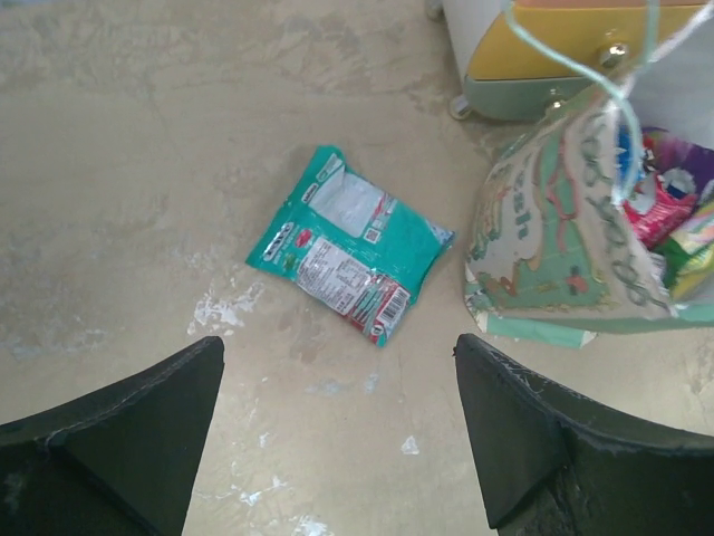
Where along the depth axis is the spot at column 644, row 431, counting from the camera (centimetres)?
6.9 cm
Can you tell how far the spot at column 509, row 115 is from the camera (centimetres)?
44.9 cm
What's the distance from my viewpoint to the spot at column 599, row 262 (centimetres)?
22.8 cm
Estimate depth: the spot at column 264, row 509. In centimetres, please.
37.0 cm
I want the depth gap: how far behind the spot at column 542, row 498 is the spot at column 251, row 506 (centimetres)?
28.8 cm
